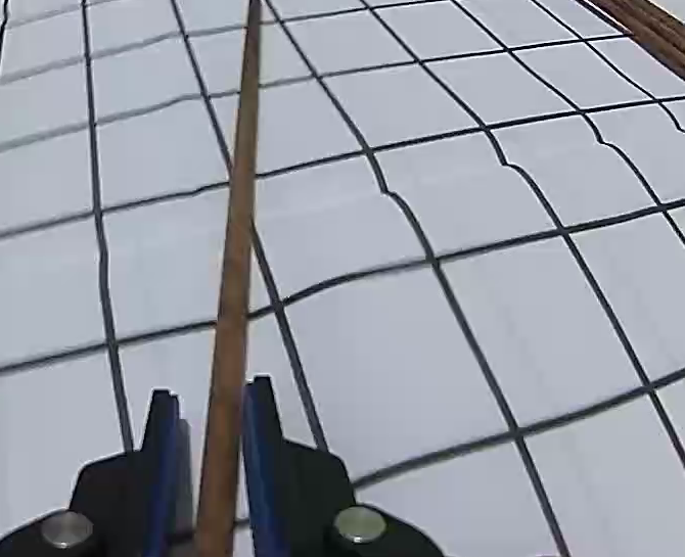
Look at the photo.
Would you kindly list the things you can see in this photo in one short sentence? A black and blue gripper, thin brown sticks and a white cloth with a dark grid pattern are in view.
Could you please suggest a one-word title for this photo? Gripper
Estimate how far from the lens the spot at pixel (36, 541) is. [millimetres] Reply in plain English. The picture puts the spot at pixel (36, 541) at a depth of 67 mm.
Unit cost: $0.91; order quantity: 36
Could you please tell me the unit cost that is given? $0.91
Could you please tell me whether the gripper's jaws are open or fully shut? They are open.
